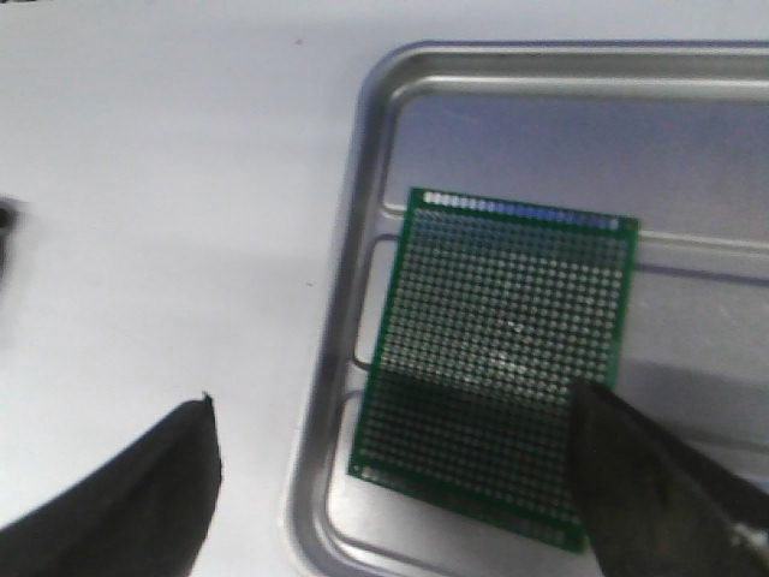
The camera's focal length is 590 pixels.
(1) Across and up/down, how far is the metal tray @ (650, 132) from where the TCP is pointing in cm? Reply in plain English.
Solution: 6.6 cm right and 5.1 cm up.
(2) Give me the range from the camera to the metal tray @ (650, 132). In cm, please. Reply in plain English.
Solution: Estimated at 15.4 cm.
